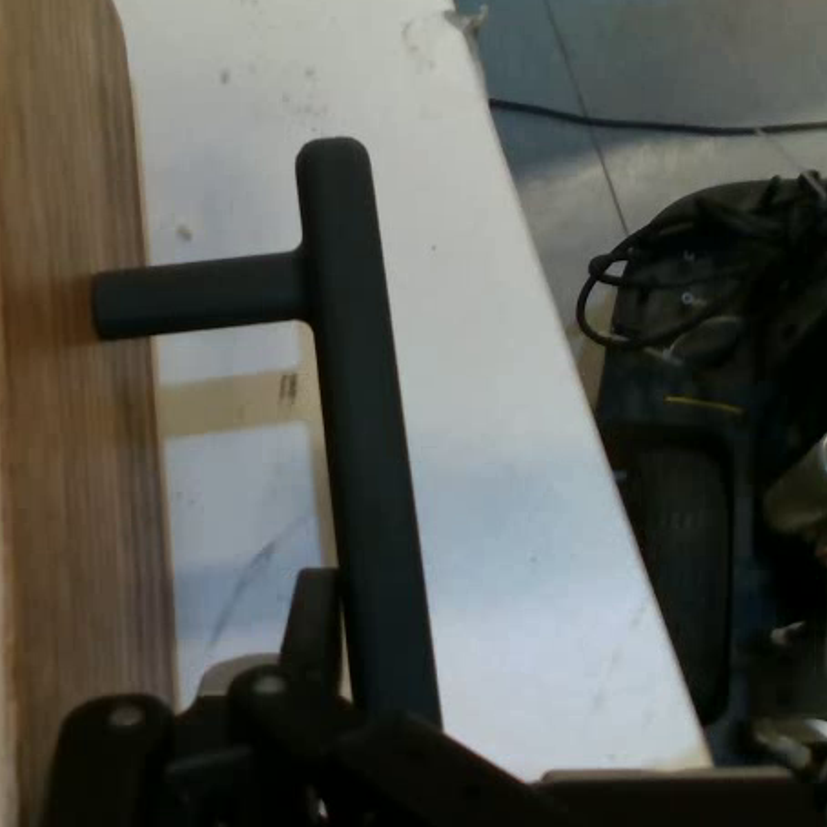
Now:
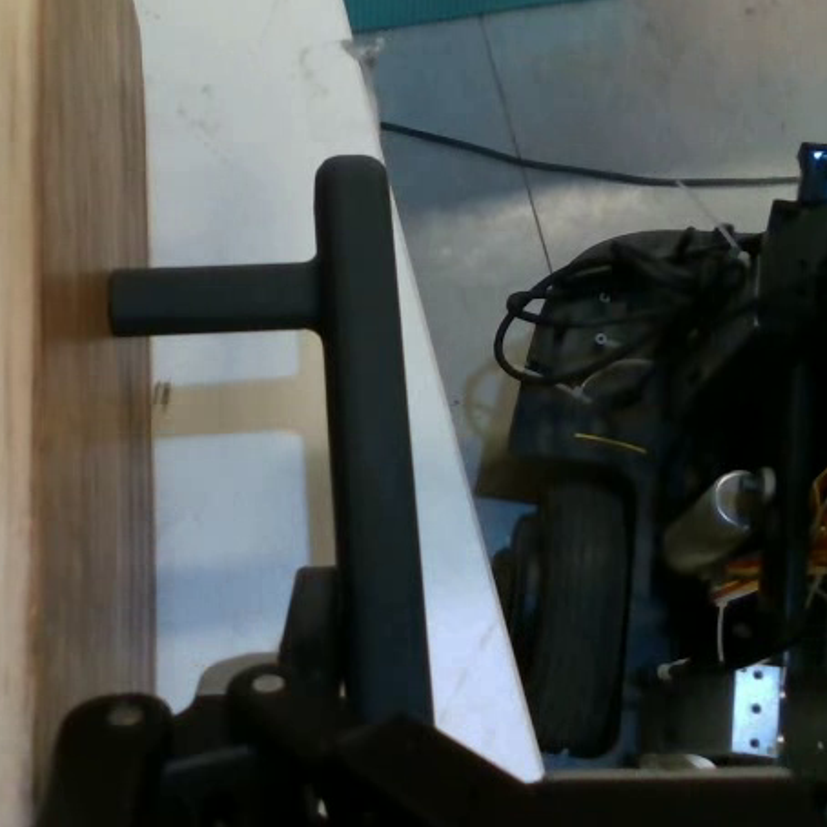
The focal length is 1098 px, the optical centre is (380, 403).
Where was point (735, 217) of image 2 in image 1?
[819, 163]
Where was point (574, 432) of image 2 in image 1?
[665, 396]
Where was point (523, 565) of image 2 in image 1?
hidden
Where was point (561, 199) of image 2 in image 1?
[633, 156]
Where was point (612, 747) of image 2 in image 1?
[723, 714]
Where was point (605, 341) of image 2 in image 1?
[692, 300]
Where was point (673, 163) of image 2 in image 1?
[748, 110]
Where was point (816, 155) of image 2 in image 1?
out of view
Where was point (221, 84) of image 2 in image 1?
[323, 67]
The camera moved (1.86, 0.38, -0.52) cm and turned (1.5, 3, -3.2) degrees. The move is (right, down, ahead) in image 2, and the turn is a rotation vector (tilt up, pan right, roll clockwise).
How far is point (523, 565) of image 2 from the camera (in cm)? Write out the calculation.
Match in image 1: hidden, so can't triangulate
Estimated depth ≈ 78.0 cm
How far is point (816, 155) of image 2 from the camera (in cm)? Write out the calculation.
Match in image 1: out of view, so can't triangulate
Estimated depth ≈ 75.0 cm
